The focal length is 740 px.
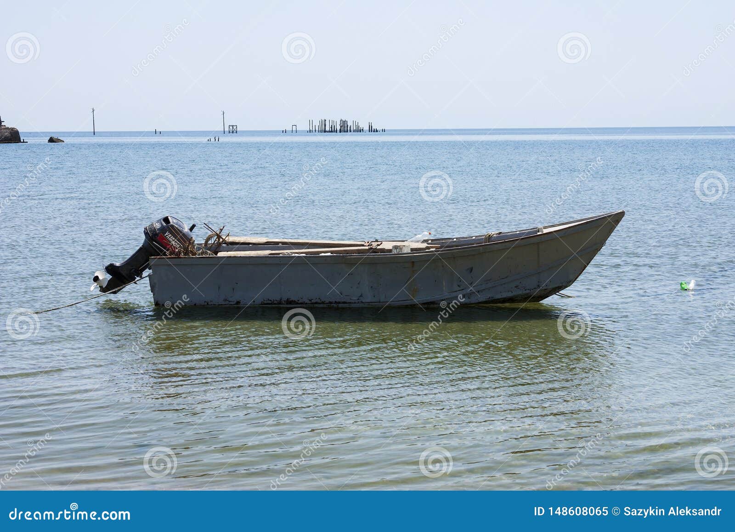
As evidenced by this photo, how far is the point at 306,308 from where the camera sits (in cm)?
1420

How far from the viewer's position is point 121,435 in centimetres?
857

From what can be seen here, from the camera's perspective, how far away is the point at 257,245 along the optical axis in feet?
52.5

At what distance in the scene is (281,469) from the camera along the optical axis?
769cm

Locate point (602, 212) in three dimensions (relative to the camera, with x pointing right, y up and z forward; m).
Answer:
(10.31, 2.34, 32.38)

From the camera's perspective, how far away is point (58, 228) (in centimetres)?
2702

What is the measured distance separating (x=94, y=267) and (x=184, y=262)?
6.90 m

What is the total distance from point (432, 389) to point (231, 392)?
2.74 meters

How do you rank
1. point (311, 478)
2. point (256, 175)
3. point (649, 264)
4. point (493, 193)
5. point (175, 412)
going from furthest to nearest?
point (256, 175) → point (493, 193) → point (649, 264) → point (175, 412) → point (311, 478)

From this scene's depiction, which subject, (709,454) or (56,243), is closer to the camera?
(709,454)

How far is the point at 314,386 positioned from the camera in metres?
10.3

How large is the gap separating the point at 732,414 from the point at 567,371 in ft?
8.10

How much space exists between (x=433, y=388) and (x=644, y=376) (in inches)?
122

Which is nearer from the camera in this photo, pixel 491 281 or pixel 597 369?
pixel 597 369

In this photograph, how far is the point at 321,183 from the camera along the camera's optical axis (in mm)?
50188

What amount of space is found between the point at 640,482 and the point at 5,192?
45.4 meters

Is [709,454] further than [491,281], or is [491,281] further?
[491,281]

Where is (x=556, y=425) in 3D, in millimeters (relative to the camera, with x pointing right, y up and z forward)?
(2236, -1886, 8727)

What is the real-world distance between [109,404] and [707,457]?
7.20 metres

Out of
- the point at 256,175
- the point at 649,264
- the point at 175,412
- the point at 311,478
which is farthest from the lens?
the point at 256,175

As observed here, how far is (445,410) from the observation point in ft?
30.5

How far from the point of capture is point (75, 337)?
13.1 metres

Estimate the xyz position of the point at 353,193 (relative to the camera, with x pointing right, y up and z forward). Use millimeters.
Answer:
(-797, 4130, 41969)
